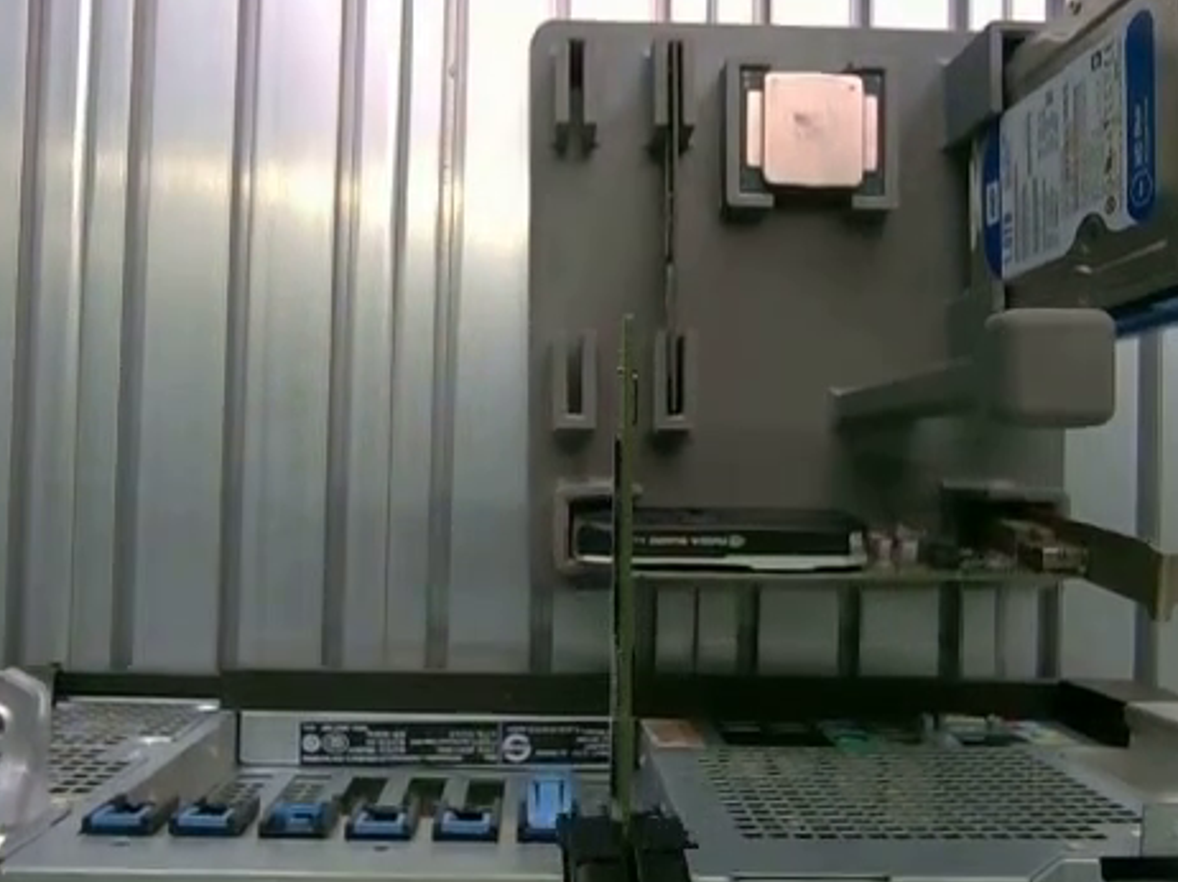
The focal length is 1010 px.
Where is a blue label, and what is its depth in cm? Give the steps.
Location: (1141, 34)
Edges: (1141, 11), (1141, 220)
Size in the image = 220 - 11 = 209 px
Actual size ~ 5.7 cm
Depth = focal length * actual size / size in the image = 1010 * 5.7 / 209 = 27.5 cm
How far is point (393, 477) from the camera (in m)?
0.38
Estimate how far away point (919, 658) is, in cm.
39.3
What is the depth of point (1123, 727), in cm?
33.8
